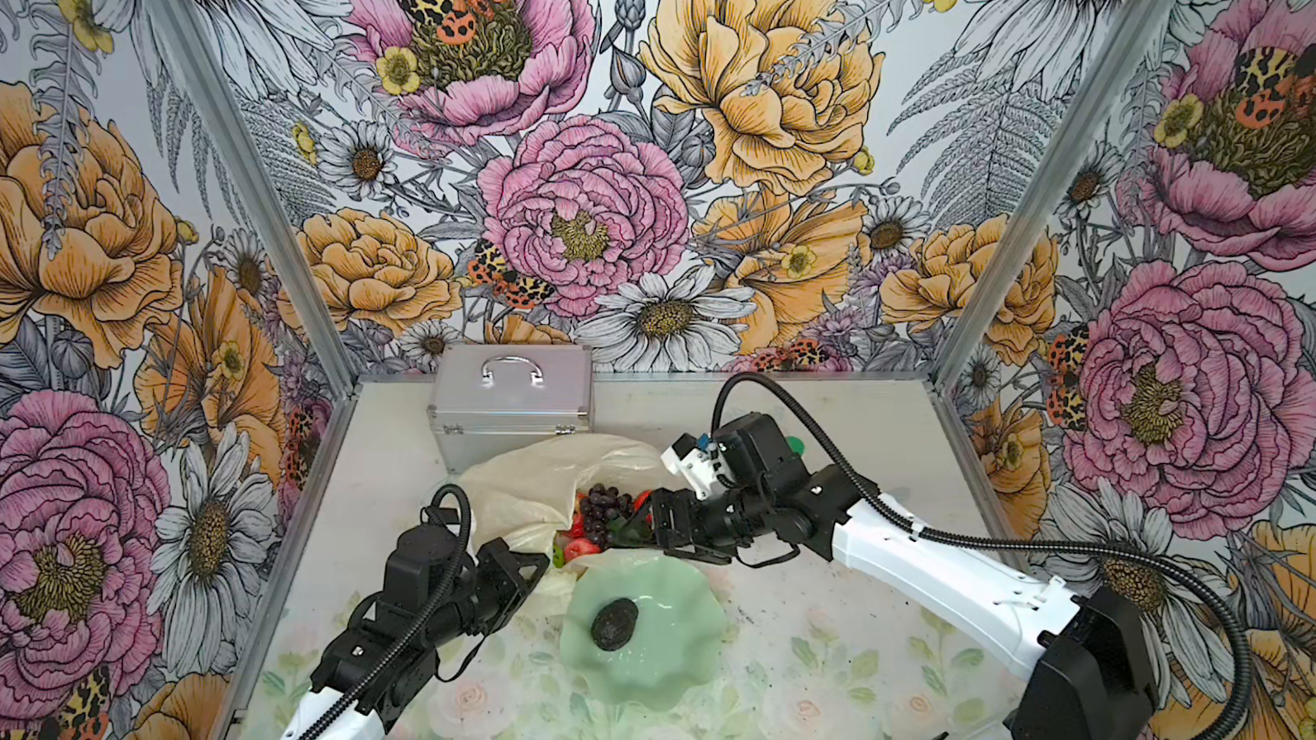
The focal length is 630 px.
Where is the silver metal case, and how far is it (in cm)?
(486, 399), 100.9 cm
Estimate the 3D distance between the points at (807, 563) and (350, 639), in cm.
68.8
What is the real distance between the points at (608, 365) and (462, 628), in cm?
73.7
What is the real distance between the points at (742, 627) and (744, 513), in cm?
32.0
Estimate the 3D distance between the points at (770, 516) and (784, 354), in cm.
70.9
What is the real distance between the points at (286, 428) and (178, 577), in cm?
33.0
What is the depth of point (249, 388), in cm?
96.7
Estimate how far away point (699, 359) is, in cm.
126.7
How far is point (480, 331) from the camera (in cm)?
121.1
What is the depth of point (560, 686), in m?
0.859
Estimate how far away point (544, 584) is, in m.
0.745
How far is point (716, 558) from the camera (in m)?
0.738
